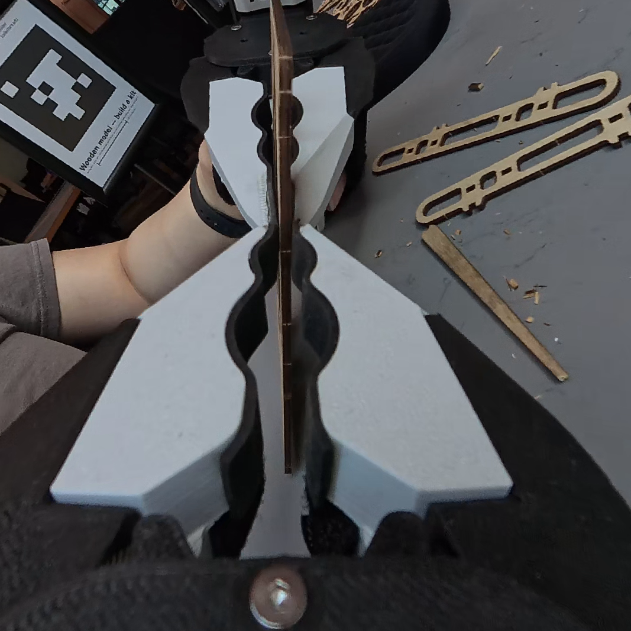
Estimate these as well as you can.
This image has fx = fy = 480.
- The spot at [152, 103] — depth?
1. 24.9 centimetres 2. 45.6 centimetres 3. 83.4 centimetres 4. 152.4 centimetres
- 3
- From where the camera sits, does the spot at [269, 484] lie nearer than the spot at [257, 441]?
1. No 2. Yes
- 1
- Tell me the distance from the viewpoint to the spot at [78, 56].
1. 150.7 centimetres 2. 36.9 centimetres 3. 304.5 centimetres 4. 74.6 centimetres
- 4
- At what distance from the camera does the spot at [388, 460] appear?
1. 15.2 centimetres 2. 7.1 centimetres
- 2
- In three-dimensional space, how far apart are the spot at [197, 7] and the spot at [78, 56]?
1. 22.3 centimetres 2. 34.6 centimetres
- 1
- Which lies at a shorter distance from the camera: the spot at [197, 7] or the spot at [71, 275]?
1. the spot at [71, 275] 2. the spot at [197, 7]
- 1
- Any idea how far the spot at [269, 484] is from the spot at [71, 275]?
1. 31.4 centimetres 2. 17.5 centimetres
- 1
- What distance is there between the spot at [152, 103] and the spot at [257, 441]?
1. 57.5 centimetres 2. 91.2 centimetres 3. 144.8 centimetres
- 2
